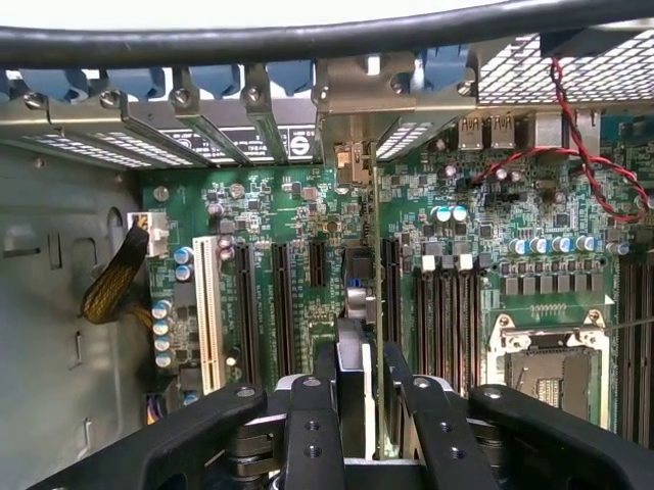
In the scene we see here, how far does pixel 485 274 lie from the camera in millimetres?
218

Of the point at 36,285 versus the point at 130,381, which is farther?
the point at 130,381

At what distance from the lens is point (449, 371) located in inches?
9.27

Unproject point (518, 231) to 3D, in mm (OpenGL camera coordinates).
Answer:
(112, 11, -233)

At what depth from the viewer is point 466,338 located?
23.4 cm

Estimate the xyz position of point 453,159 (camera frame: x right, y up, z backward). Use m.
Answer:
(0.072, 0.051, -0.227)

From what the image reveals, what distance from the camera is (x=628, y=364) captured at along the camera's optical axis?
24.0cm

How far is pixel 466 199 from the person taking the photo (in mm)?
230

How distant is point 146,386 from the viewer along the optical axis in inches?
9.10

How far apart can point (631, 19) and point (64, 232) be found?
0.191 m

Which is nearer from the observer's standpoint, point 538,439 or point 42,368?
point 538,439

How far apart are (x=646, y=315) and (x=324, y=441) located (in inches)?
9.69

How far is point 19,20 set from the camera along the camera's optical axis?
7.2 cm

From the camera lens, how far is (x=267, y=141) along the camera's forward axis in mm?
164

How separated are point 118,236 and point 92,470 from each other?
0.514 feet

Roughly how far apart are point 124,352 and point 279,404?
13.9cm

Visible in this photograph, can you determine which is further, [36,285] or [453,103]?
[36,285]
